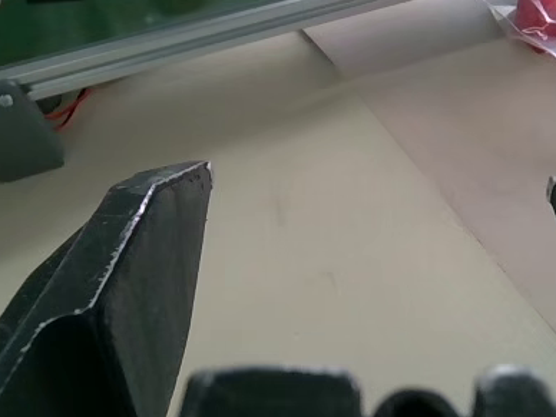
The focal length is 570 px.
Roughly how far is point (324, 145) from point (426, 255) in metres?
0.099

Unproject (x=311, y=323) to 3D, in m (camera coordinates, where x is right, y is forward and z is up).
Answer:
(0.016, 0.259, -0.051)

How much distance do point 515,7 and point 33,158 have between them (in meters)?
0.334

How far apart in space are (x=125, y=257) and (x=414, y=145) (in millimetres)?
280

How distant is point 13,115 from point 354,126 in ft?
0.631

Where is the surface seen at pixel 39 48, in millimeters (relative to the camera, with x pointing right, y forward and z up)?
(-129, 315, 88)

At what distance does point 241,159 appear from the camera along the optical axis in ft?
1.110

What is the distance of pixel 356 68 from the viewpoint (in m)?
0.383

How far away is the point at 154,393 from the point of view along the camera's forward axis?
7.4cm

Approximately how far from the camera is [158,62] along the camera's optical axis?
323 mm

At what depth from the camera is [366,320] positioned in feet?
0.839

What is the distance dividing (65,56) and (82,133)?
0.072 m

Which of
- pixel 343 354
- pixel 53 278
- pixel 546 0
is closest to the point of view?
pixel 53 278

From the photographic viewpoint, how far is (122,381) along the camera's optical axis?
0.066 metres

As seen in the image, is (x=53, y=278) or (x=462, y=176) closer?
(x=53, y=278)

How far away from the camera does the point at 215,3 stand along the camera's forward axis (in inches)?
12.75

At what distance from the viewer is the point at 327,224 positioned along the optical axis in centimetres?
29.6

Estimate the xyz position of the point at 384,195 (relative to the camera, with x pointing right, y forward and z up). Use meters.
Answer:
(0.058, 0.304, 0.007)

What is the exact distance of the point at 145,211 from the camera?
75mm

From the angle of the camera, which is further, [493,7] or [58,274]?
[493,7]

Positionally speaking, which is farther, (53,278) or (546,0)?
(546,0)

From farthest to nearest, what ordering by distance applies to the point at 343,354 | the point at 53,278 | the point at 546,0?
the point at 546,0 > the point at 343,354 > the point at 53,278
